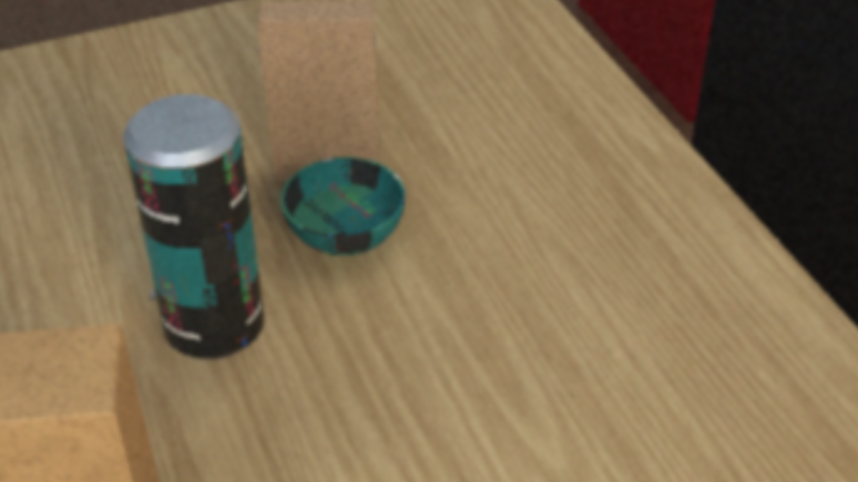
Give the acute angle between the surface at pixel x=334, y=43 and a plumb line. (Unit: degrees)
Roughly 0 deg.
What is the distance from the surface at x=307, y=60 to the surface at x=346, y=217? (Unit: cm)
Roughly 9.1 centimeters.
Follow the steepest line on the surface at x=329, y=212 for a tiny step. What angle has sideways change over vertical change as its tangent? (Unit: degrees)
Roughly 90 deg.
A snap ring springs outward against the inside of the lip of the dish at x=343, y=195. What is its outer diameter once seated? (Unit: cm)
Roughly 6.6 centimeters.
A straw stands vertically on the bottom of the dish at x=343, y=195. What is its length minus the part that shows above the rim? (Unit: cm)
Roughly 1.7 centimeters.
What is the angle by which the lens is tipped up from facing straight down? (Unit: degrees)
Roughly 48 deg.
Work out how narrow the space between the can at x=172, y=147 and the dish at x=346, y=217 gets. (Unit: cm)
Roughly 4.2 centimeters.
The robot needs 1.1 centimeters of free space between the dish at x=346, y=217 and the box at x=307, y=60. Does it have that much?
Nope.
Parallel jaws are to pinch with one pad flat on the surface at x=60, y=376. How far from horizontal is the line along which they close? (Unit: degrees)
Roughly 90 deg.
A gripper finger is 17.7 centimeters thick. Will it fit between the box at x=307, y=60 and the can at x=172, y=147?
Nope.
